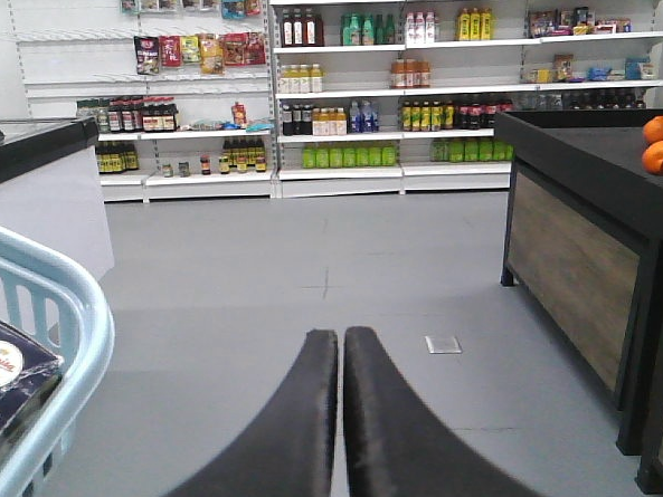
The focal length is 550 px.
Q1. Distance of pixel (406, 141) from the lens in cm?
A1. 409

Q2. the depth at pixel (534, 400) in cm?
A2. 167

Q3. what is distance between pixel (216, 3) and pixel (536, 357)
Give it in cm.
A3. 322

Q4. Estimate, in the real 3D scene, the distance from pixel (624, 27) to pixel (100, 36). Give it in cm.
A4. 357

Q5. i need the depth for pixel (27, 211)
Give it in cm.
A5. 141

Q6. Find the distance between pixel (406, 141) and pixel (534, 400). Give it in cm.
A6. 272

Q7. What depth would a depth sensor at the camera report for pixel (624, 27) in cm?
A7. 362

